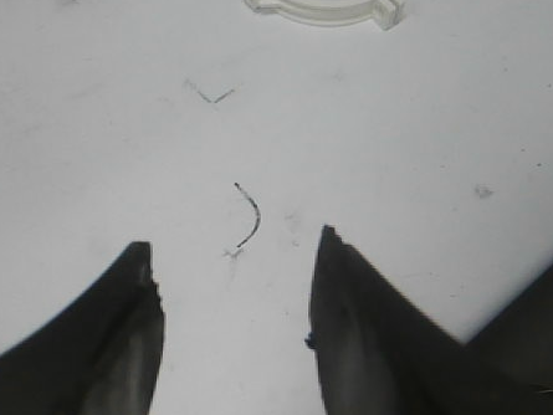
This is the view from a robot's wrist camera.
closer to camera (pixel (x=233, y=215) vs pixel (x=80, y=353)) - pixel (x=80, y=353)
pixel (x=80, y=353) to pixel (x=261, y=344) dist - 0.26 m
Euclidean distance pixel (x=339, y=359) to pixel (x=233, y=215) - 0.26 m
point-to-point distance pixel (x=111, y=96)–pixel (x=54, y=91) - 0.04 m
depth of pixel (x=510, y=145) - 0.39 m
